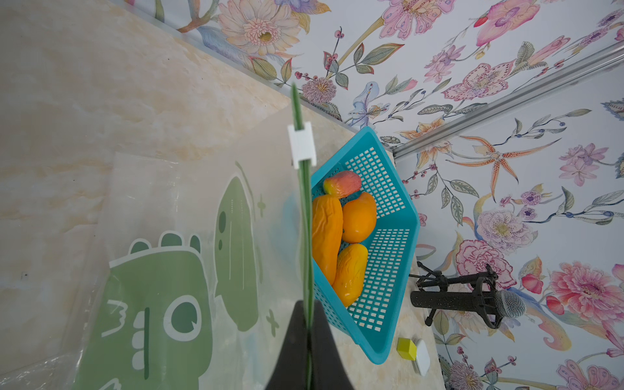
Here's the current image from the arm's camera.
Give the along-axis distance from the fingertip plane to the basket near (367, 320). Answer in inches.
7 in or so.
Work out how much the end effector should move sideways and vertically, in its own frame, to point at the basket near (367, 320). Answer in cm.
The alignment correction needed for the basket near (367, 320) in the tool frame is 10 cm to the right and 27 cm down.
